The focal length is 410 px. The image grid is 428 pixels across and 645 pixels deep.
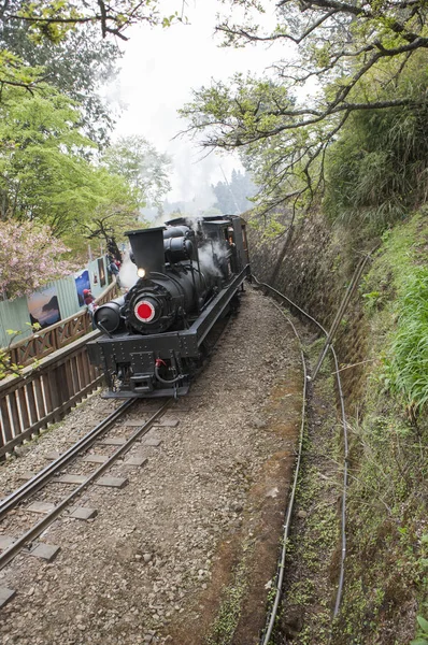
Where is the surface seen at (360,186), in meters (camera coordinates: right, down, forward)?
(3.08, -2.86, 8.53)

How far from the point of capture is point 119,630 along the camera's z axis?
330 centimetres

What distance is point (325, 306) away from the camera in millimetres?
10203

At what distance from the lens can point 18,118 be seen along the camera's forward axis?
1166 cm

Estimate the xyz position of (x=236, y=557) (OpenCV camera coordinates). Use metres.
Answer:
(0.21, 2.27, 3.93)

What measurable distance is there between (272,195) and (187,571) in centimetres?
870

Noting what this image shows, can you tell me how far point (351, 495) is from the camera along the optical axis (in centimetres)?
394

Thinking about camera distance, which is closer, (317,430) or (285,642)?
(285,642)

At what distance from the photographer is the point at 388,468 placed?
3.41 meters

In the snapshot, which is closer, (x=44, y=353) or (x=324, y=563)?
(x=324, y=563)

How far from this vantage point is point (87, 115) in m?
20.0

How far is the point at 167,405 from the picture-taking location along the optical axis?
7223 millimetres

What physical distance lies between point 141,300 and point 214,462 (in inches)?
122

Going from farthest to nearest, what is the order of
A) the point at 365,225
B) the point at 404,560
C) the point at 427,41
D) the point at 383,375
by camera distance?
1. the point at 365,225
2. the point at 427,41
3. the point at 383,375
4. the point at 404,560

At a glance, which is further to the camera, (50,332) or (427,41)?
(50,332)

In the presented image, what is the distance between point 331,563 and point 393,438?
1359 mm

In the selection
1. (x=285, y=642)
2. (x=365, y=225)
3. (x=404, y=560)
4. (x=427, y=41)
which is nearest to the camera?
(x=404, y=560)

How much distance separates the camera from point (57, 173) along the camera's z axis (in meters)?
12.9

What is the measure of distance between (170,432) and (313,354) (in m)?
4.11

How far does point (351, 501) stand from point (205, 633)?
1.72m

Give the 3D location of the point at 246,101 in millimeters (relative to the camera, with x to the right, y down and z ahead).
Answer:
(554, -3731, 6859)

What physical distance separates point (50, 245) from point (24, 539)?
381 inches

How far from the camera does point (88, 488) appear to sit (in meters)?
5.10
